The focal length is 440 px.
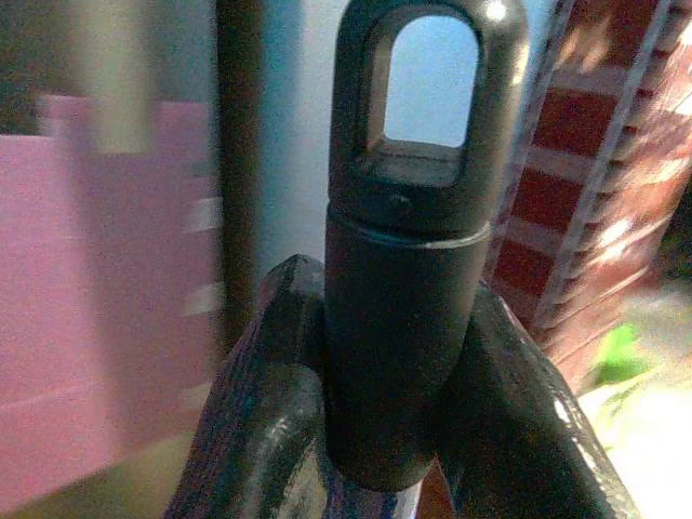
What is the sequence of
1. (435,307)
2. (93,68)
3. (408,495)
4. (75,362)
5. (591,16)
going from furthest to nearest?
(75,362), (93,68), (591,16), (408,495), (435,307)

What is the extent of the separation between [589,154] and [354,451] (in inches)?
9.12

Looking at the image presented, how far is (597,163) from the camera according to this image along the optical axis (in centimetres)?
24.0

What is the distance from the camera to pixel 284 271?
0.273 feet

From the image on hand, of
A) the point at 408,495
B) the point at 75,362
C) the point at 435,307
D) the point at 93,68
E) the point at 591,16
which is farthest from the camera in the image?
the point at 75,362

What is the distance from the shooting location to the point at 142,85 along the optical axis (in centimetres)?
37.0

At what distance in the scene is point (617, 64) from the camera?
0.221 meters

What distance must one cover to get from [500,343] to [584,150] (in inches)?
8.66

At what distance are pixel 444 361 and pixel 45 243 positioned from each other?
0.404 m

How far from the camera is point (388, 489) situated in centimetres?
7.8

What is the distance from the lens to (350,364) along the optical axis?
2.57 inches

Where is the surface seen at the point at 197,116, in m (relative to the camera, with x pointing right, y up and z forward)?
(-0.137, 0.128, 0.408)

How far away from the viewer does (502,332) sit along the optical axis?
67 mm

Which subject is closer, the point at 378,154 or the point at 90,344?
the point at 378,154

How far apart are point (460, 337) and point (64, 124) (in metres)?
0.384

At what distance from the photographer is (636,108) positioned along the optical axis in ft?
0.719

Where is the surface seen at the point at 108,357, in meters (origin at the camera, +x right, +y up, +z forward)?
(-0.239, -0.105, 0.446)

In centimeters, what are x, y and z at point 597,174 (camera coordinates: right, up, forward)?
(13.8, 4.3, 24.1)

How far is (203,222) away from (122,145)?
107 millimetres

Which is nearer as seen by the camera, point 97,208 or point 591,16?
point 591,16

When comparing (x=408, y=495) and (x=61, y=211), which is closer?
(x=408, y=495)

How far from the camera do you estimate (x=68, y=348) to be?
1.366ft

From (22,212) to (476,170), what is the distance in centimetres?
40.0
